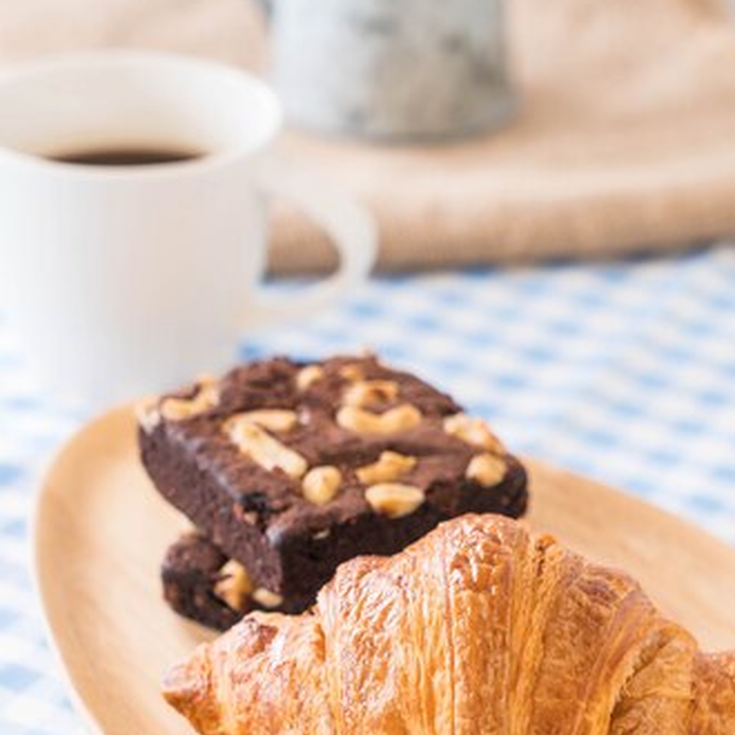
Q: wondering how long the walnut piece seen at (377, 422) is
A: 20 millimeters.
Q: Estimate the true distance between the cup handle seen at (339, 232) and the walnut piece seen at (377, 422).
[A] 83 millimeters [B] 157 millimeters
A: B
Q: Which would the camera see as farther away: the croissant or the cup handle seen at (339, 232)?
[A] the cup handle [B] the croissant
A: A
